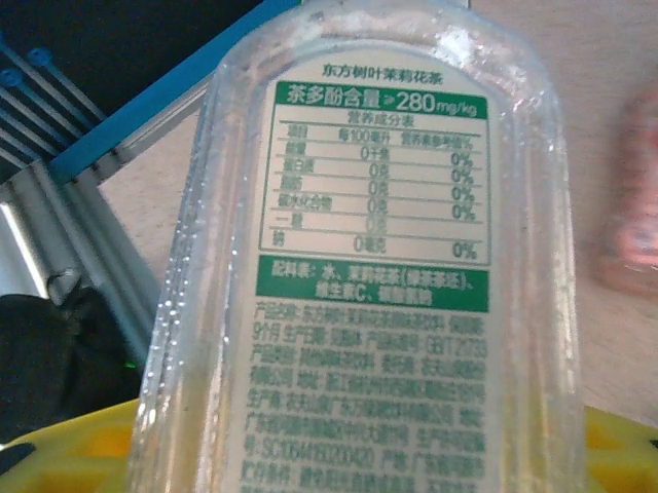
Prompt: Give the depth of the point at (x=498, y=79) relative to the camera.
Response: Approximately 2.4 inches.

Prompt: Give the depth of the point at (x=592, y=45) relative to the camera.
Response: Approximately 15.4 inches.

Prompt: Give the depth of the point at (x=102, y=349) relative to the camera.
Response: Approximately 12.8 inches.

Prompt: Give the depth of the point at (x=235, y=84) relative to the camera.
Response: Approximately 2.4 inches.

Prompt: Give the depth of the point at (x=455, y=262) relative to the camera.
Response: Approximately 2.1 inches.

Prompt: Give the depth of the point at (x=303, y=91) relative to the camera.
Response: Approximately 2.3 inches.

